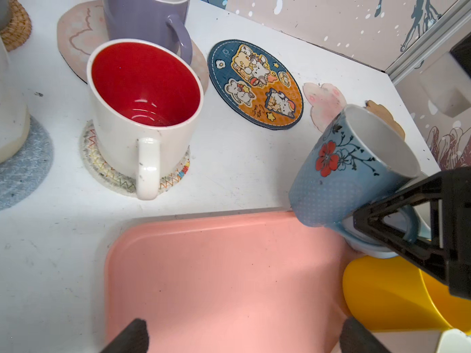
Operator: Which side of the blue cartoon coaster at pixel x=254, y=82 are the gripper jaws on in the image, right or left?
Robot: left
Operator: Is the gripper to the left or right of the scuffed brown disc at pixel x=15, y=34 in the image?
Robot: right
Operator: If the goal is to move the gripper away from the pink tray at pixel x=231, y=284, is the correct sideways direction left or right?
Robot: right
